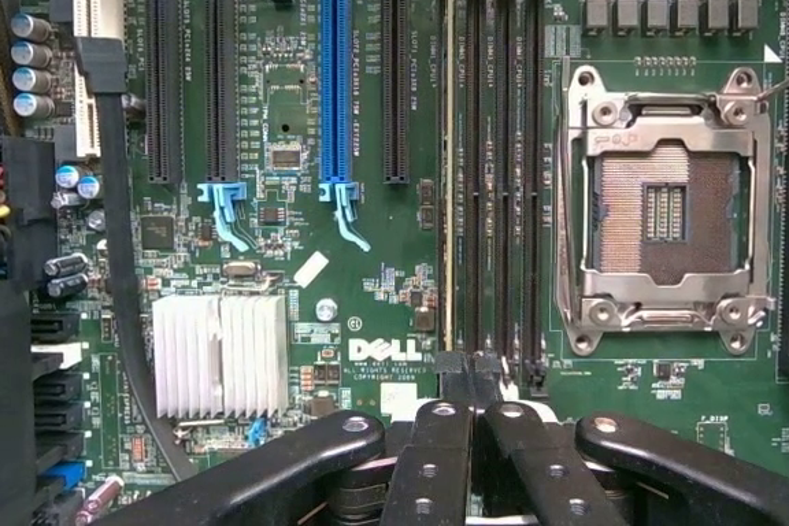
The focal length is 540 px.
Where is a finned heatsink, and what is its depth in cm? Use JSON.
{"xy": [221, 347], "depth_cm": 19.1}
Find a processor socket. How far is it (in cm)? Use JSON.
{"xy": [665, 173], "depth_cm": 19.3}
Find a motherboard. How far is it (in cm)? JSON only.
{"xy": [428, 182], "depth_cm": 19.5}
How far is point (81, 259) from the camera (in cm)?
19.7
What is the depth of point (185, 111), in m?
0.195
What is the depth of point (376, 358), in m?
0.198
